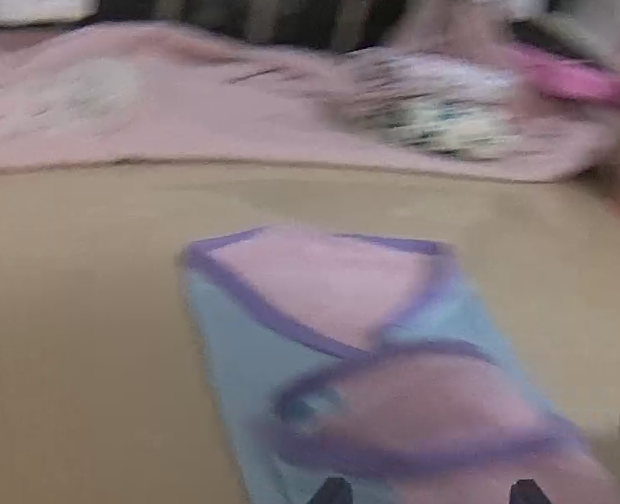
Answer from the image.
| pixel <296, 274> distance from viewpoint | 34.5 centimeters. |
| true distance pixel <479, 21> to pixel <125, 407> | 70.1 centimeters. |
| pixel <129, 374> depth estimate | 25.5 centimeters. |
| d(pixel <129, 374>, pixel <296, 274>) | 12.2 centimeters. |
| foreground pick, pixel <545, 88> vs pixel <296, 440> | Pixel <296, 440>. |
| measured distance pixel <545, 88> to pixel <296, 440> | 66.5 centimeters. |
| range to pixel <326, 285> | 33.9 centimeters. |
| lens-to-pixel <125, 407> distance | 23.6 centimeters. |
